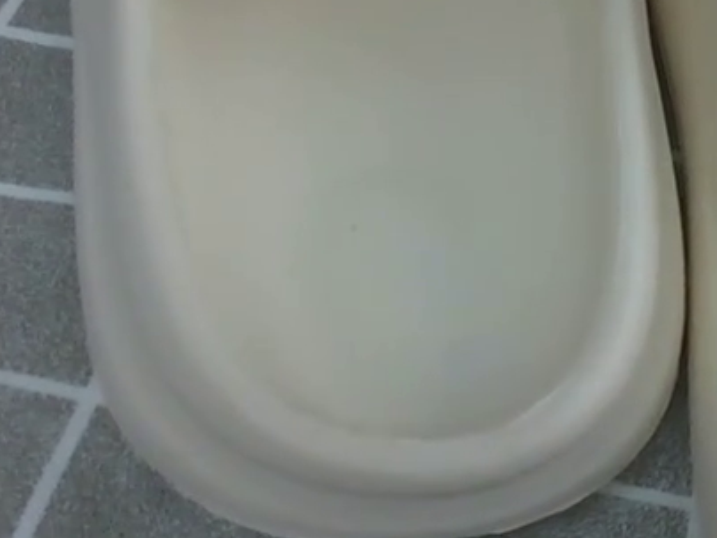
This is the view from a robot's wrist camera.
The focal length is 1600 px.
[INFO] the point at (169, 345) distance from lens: 0.232 metres
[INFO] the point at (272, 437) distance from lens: 0.224 metres
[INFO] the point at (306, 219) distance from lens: 0.263 metres
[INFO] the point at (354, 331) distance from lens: 0.247 metres
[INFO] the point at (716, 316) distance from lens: 0.245 metres
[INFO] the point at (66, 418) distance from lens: 0.262 metres
